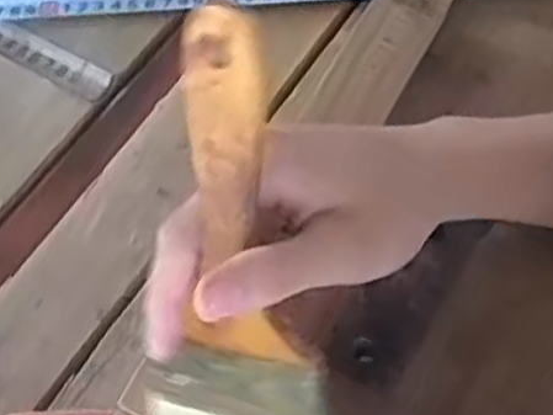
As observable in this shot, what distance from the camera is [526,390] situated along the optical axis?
0.397 meters

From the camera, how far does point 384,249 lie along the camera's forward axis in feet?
1.085

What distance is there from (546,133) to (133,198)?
0.210 meters

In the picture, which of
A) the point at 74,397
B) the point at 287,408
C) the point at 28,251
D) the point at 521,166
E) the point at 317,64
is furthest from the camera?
the point at 317,64

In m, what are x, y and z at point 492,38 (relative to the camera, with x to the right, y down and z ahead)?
(0.123, -0.096, 0.499)

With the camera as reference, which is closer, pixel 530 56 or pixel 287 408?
pixel 287 408

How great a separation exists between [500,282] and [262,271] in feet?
0.523

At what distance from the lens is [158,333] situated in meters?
0.328

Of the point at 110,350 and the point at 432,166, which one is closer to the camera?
the point at 432,166

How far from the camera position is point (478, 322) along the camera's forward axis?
409 mm

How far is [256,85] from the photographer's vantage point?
0.959 ft

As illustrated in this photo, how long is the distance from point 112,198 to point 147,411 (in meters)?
0.141

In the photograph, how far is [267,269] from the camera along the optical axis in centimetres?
30.7

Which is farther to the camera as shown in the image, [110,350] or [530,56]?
[530,56]

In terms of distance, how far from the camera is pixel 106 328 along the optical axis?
430 mm

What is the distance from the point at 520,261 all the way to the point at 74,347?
22.0cm

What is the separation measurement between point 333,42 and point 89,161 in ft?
0.503

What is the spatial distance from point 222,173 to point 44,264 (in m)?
0.175

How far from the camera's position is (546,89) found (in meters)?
0.477

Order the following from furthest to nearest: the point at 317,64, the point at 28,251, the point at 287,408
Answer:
the point at 317,64
the point at 28,251
the point at 287,408

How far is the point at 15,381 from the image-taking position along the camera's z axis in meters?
0.416

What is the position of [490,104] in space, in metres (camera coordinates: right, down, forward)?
(0.116, -0.056, 0.472)

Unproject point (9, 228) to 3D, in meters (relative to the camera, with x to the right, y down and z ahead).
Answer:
(-0.139, 0.011, 0.462)
